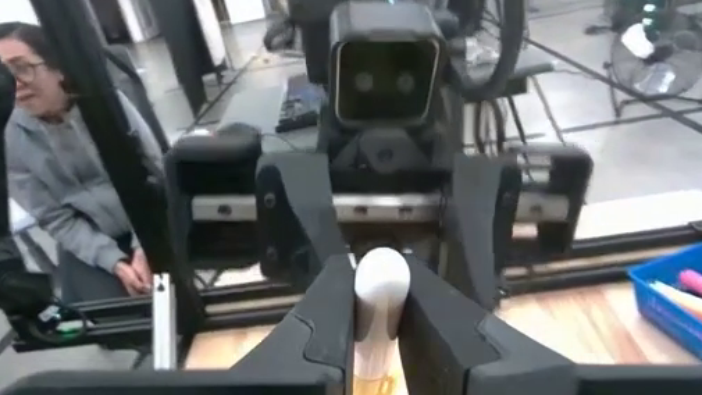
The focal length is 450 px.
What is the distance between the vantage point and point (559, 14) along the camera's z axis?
501.8cm

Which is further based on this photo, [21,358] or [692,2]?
[692,2]

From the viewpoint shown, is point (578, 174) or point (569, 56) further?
point (569, 56)

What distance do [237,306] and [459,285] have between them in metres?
0.534

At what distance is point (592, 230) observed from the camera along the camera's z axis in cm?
67.1

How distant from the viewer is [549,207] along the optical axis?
0.212m

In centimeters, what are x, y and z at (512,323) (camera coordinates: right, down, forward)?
(19.2, 15.1, 55.0)

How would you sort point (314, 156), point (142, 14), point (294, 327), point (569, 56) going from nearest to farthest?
point (294, 327) < point (314, 156) < point (569, 56) < point (142, 14)

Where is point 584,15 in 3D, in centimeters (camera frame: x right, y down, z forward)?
(240.7, -187.7, 473.6)

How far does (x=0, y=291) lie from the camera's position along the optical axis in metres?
0.576

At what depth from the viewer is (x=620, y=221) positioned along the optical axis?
67.7 cm

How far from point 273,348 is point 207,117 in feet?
12.255

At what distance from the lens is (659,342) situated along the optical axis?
1.621ft

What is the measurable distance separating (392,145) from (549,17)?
5.622 m

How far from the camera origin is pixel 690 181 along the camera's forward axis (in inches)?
86.99

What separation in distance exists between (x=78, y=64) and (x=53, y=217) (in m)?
0.914

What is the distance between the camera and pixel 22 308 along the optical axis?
0.606 metres

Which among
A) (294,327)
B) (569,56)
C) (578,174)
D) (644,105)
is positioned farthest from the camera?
(569,56)

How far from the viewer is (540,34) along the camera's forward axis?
4564mm

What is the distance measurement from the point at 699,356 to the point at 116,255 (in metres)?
1.247

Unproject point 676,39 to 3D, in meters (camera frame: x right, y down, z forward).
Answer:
(2.040, -0.992, 2.903)

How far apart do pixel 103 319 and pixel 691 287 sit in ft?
2.508

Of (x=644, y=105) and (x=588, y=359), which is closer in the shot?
(x=588, y=359)
